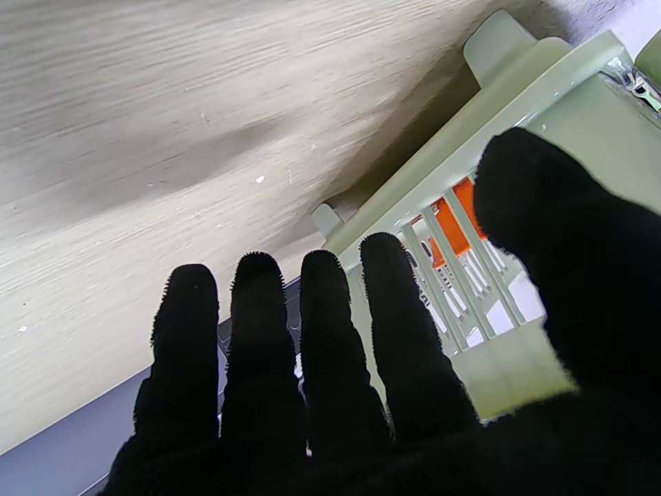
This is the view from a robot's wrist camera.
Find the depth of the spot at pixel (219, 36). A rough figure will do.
Approximately 12 cm

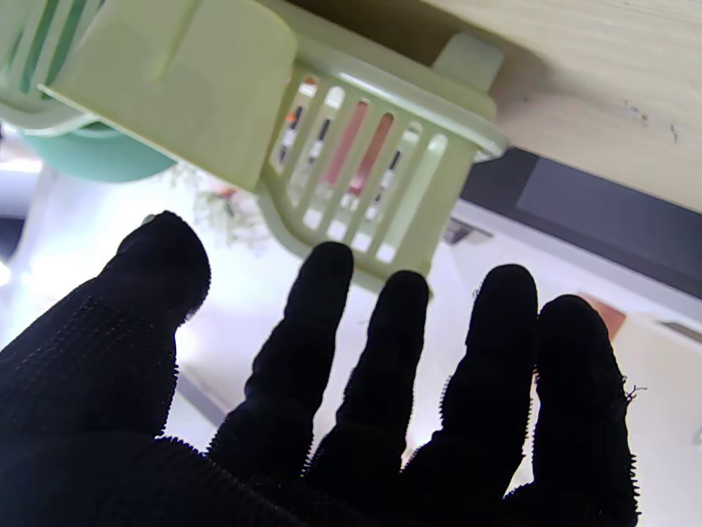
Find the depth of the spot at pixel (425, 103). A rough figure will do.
Approximately 28 cm

